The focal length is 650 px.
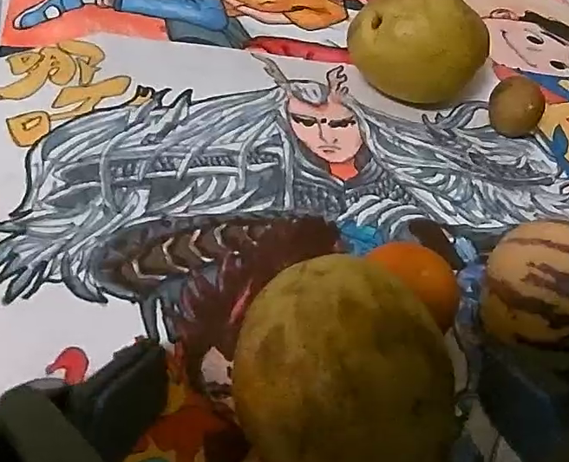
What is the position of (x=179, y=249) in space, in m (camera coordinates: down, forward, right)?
(0.006, 0.191, -0.031)

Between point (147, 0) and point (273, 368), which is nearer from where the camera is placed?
point (273, 368)

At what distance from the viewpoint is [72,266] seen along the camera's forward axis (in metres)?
0.17

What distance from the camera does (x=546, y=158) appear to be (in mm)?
275

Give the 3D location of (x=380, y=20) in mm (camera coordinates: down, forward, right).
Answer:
(-87, 253, 39)

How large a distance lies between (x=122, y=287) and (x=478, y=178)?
0.484ft

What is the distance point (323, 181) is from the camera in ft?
0.75

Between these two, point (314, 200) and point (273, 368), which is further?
point (314, 200)

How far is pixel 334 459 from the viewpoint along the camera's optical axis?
0.13m

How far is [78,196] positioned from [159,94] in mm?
63

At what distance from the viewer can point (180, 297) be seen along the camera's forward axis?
0.584ft

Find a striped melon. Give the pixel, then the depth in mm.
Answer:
(566, 294), 161 mm

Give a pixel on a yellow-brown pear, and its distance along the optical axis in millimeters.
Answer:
(345, 393), 128 millimeters

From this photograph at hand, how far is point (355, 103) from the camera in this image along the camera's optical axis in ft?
0.89

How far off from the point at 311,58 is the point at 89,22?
0.11 meters

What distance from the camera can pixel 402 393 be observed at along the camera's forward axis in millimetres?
129

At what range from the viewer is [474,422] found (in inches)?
6.64

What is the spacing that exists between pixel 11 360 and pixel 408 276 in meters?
0.11

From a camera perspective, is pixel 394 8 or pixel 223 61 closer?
pixel 394 8
